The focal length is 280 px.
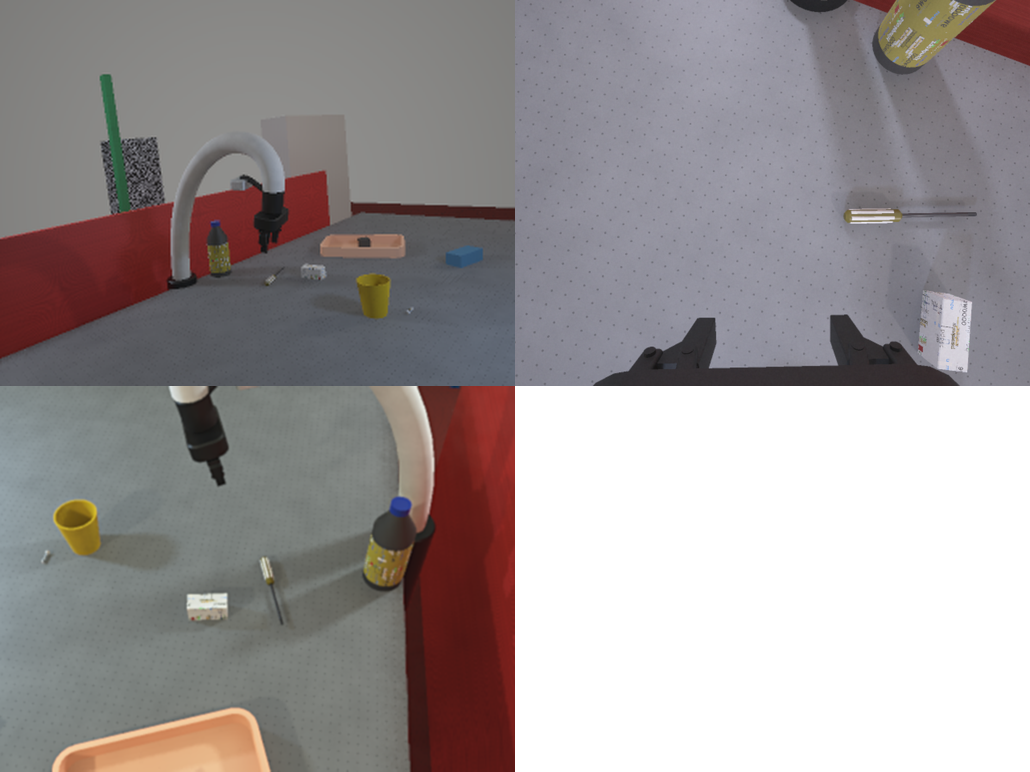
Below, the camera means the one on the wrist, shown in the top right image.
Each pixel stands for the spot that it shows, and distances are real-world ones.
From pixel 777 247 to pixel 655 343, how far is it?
0.145m

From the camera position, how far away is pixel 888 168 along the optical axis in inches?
11.87

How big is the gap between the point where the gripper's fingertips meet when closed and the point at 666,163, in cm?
20.2

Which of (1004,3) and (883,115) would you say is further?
(1004,3)

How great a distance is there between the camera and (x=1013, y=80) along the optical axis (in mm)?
325

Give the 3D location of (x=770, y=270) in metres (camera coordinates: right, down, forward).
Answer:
(-0.001, 0.077, 0.281)

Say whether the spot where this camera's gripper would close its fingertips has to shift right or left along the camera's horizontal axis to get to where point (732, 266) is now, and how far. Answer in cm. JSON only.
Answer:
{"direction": "left", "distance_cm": 3.9}

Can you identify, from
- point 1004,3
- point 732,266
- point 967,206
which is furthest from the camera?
point 1004,3

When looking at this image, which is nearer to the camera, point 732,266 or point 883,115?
point 732,266

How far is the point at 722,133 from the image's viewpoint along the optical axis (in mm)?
291

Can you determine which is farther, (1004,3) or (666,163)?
(1004,3)

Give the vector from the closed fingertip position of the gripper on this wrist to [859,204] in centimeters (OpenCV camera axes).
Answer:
(9.1, -5.6, 15.3)

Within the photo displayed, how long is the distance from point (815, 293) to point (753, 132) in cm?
17.6

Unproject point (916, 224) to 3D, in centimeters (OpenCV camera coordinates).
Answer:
(15.1, 3.3, 29.8)

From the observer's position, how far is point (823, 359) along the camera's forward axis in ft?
0.905

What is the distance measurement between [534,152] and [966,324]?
0.439m

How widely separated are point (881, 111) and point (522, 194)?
1.213 ft

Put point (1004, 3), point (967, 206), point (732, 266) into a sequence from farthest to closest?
point (1004, 3) → point (967, 206) → point (732, 266)

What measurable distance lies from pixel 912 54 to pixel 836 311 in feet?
0.869

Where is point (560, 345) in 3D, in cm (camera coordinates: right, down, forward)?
(-19.4, 13.9, 25.8)

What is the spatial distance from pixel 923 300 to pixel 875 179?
132 millimetres

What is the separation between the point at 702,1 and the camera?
304 millimetres

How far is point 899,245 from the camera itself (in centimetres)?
29.4

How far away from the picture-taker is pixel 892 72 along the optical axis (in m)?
0.313

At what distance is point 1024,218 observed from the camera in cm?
30.8

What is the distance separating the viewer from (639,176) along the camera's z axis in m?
0.280
